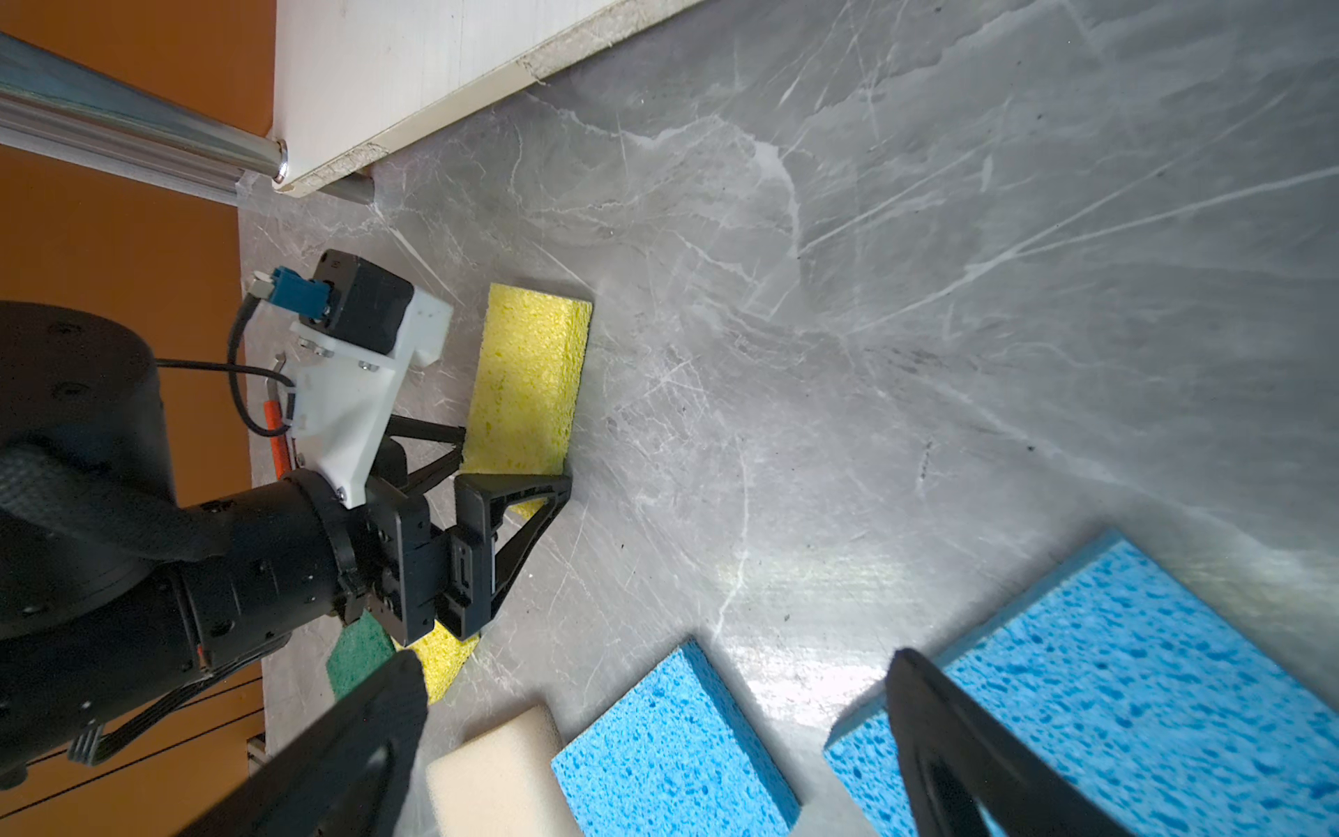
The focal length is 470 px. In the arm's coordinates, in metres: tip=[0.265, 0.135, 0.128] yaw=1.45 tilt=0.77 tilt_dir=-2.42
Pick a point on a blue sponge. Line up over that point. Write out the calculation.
Blue sponge: pixel (1113, 672)
Spot straight below the gripper: (829, 548)
Error right in the image ≈ 0.083 m
Error up in the image ≈ -0.017 m
Image right, in the arm's axes = (cos(yaw), sin(yaw)) = (cos(1.45), sin(1.45)) = (0.121, 0.993)
Image up, in the arm's axes = (-sin(yaw), cos(yaw)) = (-0.993, 0.121)
Move = error right · image right + error up · image up = 0.083 · (0.121, 0.993) + (-0.017) · (-0.993, 0.121) = (0.027, 0.080) m
Target = tip + move = (0.265, 0.135) + (0.027, 0.080) = (0.292, 0.215) m
Distance to move = √(0.027² + 0.080²) = 0.084 m
Lined up before moving (within 0.02 m)? 0.084 ≥ 0.02, so no
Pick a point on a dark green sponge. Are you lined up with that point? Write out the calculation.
Dark green sponge: pixel (365, 649)
Spot straight below the gripper: (829, 548)
Error right in the image ≈ -0.362 m
Error up in the image ≈ -0.129 m
Image right, in the arm's axes = (cos(yaw), sin(yaw)) = (cos(1.45), sin(1.45)) = (0.121, 0.993)
Image up, in the arm's axes = (-sin(yaw), cos(yaw)) = (-0.993, 0.121)
Move = error right · image right + error up · image up = -0.362 · (0.121, 0.993) + (-0.129) · (-0.993, 0.121) = (0.084, -0.375) m
Target = tip + move = (0.265, 0.135) + (0.084, -0.375) = (0.349, -0.240) m
Distance to move = √(0.084² + (-0.375)²) = 0.384 m
Lined up (within 0.02 m)? 0.384 ≥ 0.02, so no
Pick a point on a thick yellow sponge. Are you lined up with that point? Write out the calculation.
Thick yellow sponge: pixel (532, 353)
Spot straight below the gripper: (829, 548)
Error right in the image ≈ -0.163 m
Error up in the image ≈ 0.084 m
Image right, in the arm's axes = (cos(yaw), sin(yaw)) = (cos(1.45), sin(1.45)) = (0.121, 0.993)
Image up, in the arm's axes = (-sin(yaw), cos(yaw)) = (-0.993, 0.121)
Move = error right · image right + error up · image up = -0.163 · (0.121, 0.993) + 0.084 · (-0.993, 0.121) = (-0.103, -0.152) m
Target = tip + move = (0.265, 0.135) + (-0.103, -0.152) = (0.162, -0.017) m
Distance to move = √((-0.103)² + (-0.152)²) = 0.184 m
Lined up (within 0.02 m)? 0.184 ≥ 0.02, so no
